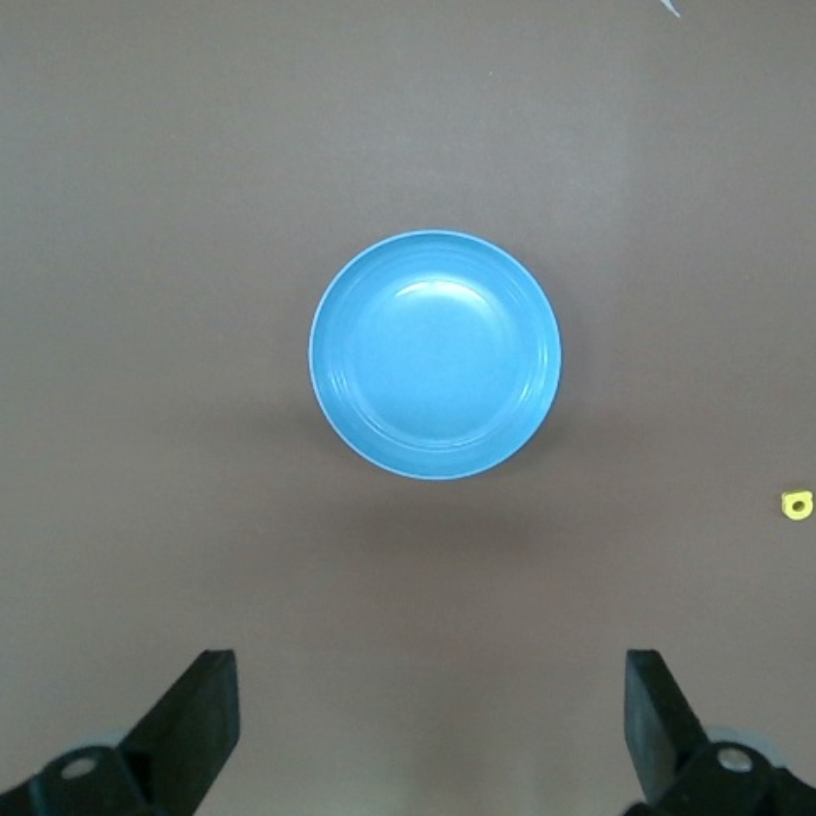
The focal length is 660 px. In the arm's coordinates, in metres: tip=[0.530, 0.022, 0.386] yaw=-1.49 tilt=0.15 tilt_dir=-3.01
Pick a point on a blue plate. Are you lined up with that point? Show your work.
Blue plate: pixel (432, 332)
Where the gripper would land: (458, 381)
Offset right in the image ≈ -0.020 m
Offset up in the image ≈ 0.041 m
Image right, in the arm's axes = (cos(yaw), sin(yaw)) = (cos(-1.49), sin(-1.49)) = (0.081, -0.997)
Image up, in the arm's axes = (-sin(yaw), cos(yaw)) = (0.997, 0.081)
Move = offset right × image right + offset up × image up = -0.020 × (0.081, -0.997) + 0.041 × (0.997, 0.081) = (0.039, 0.023) m
Goal = tip + move = (0.530, 0.022) + (0.039, 0.023) = (0.569, 0.045) m
Length of the move = √(0.039² + 0.023²) = 0.045 m
Lined up (within 0.02 m)? 0.045 ≥ 0.02, so no
